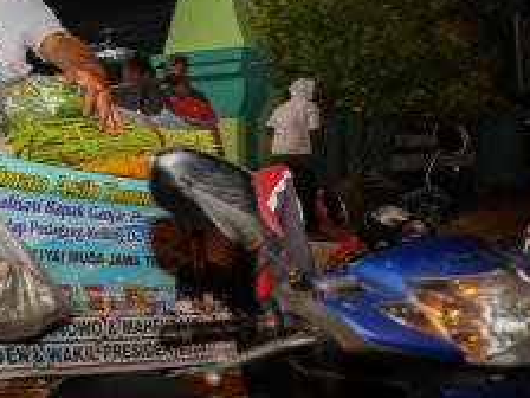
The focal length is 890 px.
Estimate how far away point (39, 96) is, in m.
3.414
